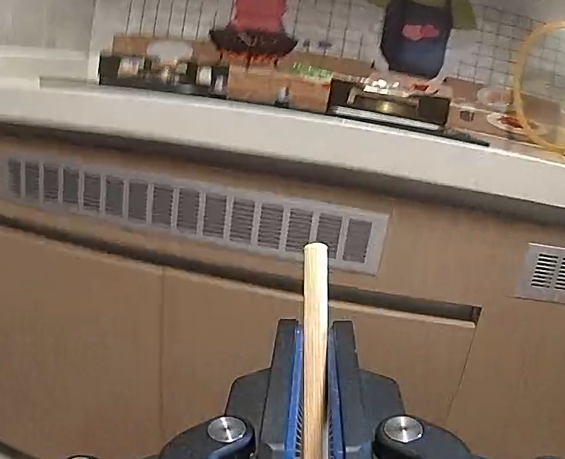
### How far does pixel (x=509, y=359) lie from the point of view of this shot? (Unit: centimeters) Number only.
62.2

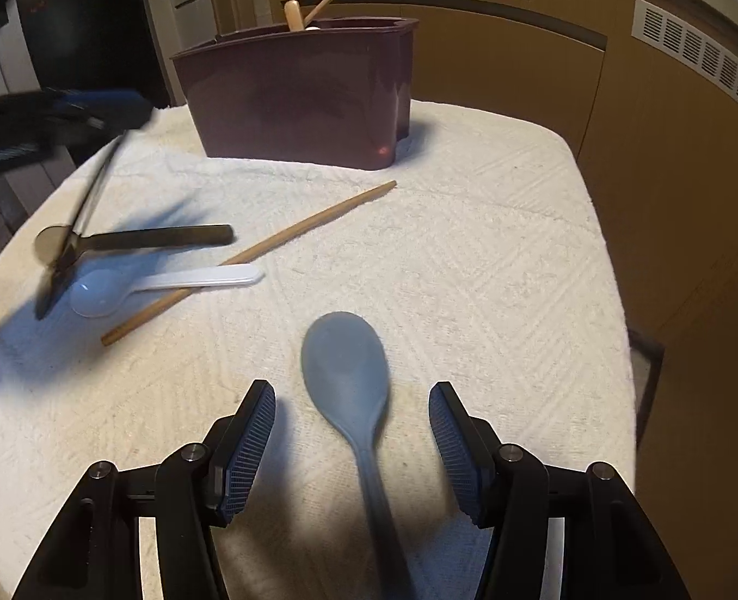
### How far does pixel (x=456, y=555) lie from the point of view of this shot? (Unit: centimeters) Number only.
9.2

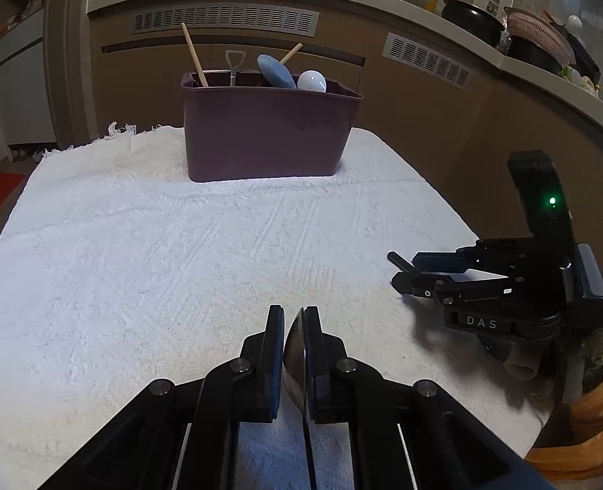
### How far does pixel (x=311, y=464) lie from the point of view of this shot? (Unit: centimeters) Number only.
11.0

